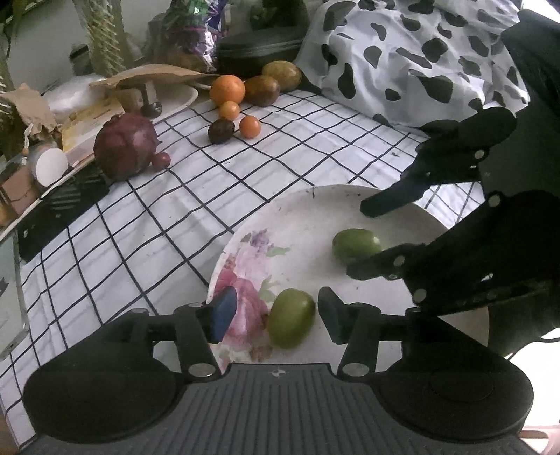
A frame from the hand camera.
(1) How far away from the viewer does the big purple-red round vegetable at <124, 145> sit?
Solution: 22.5 cm
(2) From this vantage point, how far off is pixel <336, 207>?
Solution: 21.3 cm
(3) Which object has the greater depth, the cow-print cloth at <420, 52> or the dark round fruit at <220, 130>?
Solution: The cow-print cloth
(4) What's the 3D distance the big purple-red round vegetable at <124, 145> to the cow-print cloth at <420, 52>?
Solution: 53.4 cm
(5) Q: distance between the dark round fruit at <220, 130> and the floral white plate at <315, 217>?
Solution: 16.6 cm
